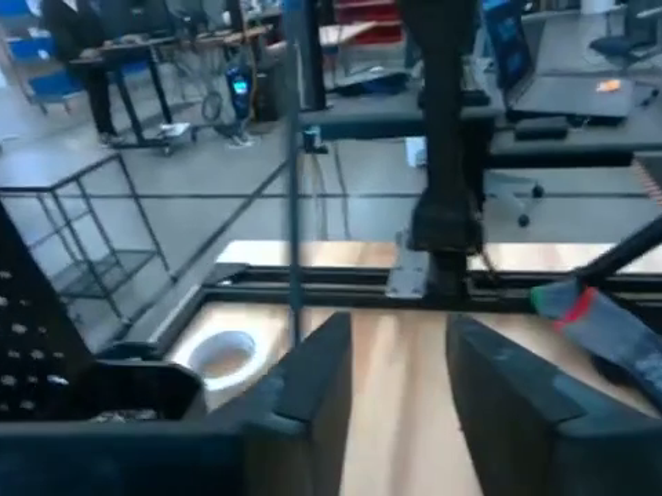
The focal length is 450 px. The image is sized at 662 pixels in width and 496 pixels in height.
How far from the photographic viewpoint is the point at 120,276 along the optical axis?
243.7 centimetres

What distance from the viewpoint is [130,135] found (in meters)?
4.649

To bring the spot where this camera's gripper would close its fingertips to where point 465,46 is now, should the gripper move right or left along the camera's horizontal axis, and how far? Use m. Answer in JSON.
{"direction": "right", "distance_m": 0.113}

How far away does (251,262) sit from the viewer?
2.508 feet

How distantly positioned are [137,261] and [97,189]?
147.9cm

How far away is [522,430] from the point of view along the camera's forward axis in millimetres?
65

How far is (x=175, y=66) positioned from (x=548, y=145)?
4623mm

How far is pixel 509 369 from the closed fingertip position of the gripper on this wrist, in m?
0.039

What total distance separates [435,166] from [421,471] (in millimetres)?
317

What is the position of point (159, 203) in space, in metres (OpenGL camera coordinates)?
(-1.268, 0.332, -3.399)

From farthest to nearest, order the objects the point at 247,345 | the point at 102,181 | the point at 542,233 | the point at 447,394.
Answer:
the point at 102,181, the point at 542,233, the point at 247,345, the point at 447,394

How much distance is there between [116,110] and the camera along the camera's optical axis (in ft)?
15.484

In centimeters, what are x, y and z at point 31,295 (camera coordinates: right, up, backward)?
(-22.0, -3.5, -33.9)

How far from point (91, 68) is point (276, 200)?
2.321 m

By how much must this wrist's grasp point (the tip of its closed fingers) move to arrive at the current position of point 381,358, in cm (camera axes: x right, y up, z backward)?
(4.5, -11.6, -43.4)

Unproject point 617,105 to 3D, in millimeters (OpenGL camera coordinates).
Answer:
(654, 327, -975)

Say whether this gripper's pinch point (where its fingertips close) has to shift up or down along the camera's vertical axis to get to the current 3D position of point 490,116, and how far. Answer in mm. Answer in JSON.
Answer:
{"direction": "up", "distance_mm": 290}

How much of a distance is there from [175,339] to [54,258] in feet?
8.041

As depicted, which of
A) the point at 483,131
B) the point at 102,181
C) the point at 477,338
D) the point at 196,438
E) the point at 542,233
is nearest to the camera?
the point at 196,438

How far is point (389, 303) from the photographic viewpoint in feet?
2.028

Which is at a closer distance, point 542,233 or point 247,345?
point 247,345

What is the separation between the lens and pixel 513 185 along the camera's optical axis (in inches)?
108.58

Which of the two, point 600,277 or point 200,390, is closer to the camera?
point 200,390

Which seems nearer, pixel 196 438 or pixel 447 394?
pixel 196 438

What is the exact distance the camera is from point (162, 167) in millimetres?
4125

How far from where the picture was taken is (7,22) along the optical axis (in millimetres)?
4097

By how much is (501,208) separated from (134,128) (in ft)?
11.906
